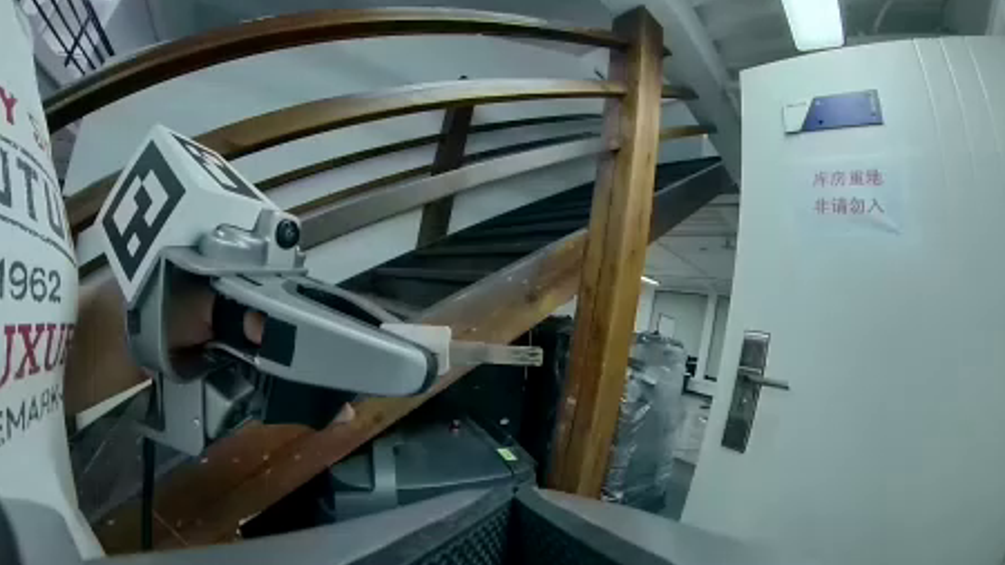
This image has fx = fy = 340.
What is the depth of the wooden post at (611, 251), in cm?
118.1
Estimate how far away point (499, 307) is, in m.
1.001
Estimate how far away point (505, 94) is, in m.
0.803
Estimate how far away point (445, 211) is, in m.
2.310
